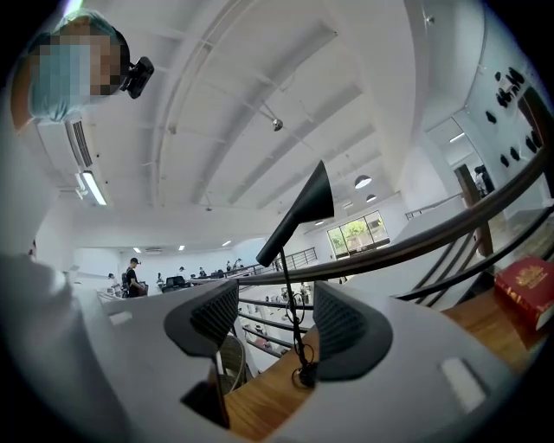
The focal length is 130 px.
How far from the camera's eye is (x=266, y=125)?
2779 mm

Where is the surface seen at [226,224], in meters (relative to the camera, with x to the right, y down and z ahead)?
(-1.925, 0.278, 5.123)

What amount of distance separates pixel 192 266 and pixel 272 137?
5.97 m

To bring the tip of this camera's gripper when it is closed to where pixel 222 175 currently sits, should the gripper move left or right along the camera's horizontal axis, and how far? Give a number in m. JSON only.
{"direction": "left", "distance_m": 1.612}

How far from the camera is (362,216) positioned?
6.09 metres

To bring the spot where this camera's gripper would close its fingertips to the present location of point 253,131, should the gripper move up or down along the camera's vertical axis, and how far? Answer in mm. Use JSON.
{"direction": "up", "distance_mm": 2145}

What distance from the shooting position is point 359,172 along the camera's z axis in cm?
489.1

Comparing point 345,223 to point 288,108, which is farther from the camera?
point 345,223

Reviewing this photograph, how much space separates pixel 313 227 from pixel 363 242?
9.148ft

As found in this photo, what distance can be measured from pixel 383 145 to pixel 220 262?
8.29 m

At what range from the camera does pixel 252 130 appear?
2.77 meters

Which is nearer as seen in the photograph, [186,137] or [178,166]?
[186,137]

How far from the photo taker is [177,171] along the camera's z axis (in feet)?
9.84

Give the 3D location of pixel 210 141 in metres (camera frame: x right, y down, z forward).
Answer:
(-1.488, -1.810, 2.657)

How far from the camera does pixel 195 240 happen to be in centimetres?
422.6

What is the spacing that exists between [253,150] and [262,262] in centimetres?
370.3

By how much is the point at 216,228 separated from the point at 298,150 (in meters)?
4.05

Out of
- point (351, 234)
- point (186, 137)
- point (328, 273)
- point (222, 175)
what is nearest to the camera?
point (328, 273)

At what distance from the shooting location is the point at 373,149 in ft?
12.63

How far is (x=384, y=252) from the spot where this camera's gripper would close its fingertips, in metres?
0.59

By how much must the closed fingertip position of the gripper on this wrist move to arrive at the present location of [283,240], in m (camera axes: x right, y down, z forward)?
(0.033, 0.007, 0.236)

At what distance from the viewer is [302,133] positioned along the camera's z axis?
3.19 metres

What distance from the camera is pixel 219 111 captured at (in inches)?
80.80

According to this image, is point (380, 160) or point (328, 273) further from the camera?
point (380, 160)

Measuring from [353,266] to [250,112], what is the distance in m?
3.08

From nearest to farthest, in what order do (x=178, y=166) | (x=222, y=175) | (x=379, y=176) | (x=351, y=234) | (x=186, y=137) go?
(x=186, y=137), (x=178, y=166), (x=222, y=175), (x=379, y=176), (x=351, y=234)

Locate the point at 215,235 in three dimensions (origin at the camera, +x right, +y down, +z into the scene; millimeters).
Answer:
(-2221, 698, 4755)
